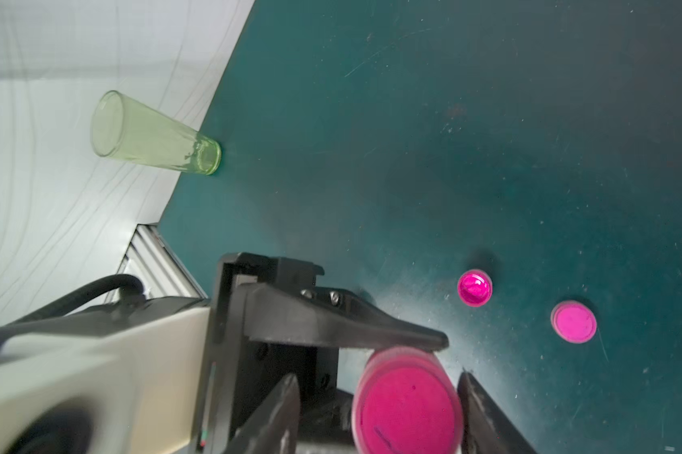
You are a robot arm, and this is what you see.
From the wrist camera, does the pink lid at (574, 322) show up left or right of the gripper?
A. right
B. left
A
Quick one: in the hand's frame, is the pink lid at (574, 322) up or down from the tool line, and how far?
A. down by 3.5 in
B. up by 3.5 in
A
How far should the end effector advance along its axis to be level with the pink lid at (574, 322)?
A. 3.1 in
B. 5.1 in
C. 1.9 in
B
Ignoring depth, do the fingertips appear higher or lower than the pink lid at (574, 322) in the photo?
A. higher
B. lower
B
